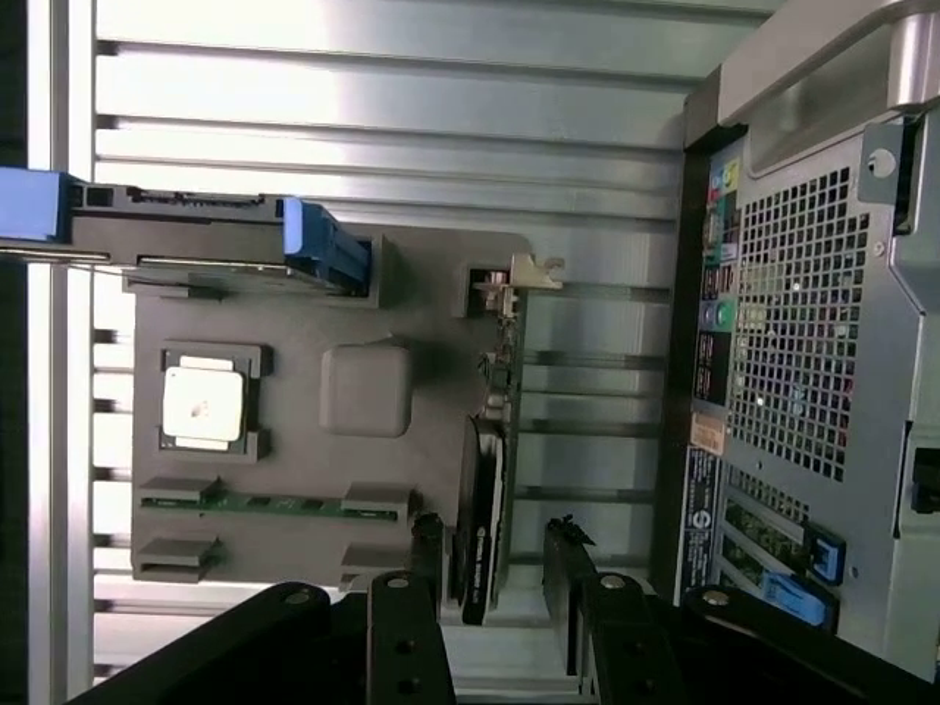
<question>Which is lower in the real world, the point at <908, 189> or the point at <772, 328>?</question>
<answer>point at <772, 328></answer>
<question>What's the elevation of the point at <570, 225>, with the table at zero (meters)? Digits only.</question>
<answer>0.000</answer>
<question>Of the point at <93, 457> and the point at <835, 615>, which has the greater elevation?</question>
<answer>point at <835, 615></answer>
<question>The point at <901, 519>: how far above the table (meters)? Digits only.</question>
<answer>0.167</answer>
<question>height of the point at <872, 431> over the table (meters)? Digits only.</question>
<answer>0.154</answer>
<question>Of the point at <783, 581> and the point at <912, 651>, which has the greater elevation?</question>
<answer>point at <912, 651></answer>
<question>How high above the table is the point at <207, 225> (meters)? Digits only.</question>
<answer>0.156</answer>
